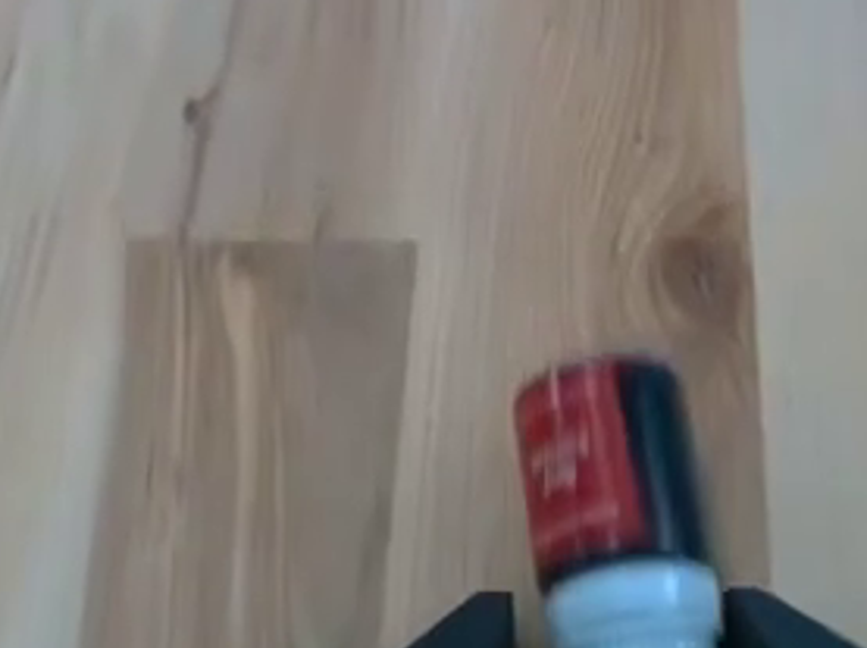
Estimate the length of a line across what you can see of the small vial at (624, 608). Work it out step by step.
Real size ≈ 1.7 cm
Opposite edges: (553, 623), (719, 590)
Apparent size = √((719 - 553)² + (623 - 590)²) = 169 px
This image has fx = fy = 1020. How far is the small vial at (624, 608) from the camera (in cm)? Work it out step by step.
Depth = focal length · real size / apparent size = 1020 · 1.7 / 169 = 10.3 cm
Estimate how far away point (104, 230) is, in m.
0.137
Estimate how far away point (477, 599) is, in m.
0.101
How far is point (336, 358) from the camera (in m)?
0.127
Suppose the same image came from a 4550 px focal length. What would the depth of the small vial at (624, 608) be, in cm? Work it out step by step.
Depth = focal length · real size / apparent size = 4550 · 1.7 / 169 = 45.8 cm
